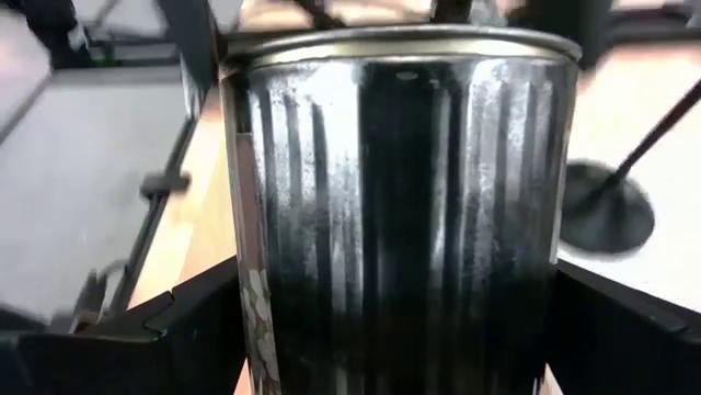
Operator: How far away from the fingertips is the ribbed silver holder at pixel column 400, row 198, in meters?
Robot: 0.051
